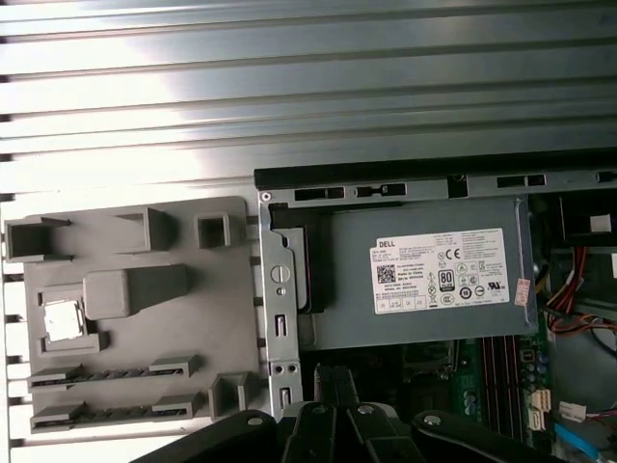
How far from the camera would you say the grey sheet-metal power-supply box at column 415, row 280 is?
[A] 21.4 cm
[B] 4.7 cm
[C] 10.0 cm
A
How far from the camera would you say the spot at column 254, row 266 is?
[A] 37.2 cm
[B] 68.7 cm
A
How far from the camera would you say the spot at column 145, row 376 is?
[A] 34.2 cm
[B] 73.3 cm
A
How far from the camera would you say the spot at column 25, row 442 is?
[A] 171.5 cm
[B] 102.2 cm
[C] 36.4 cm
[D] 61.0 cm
C
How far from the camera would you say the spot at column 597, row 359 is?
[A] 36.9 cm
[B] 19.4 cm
A
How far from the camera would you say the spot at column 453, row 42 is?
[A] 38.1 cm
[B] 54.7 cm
A
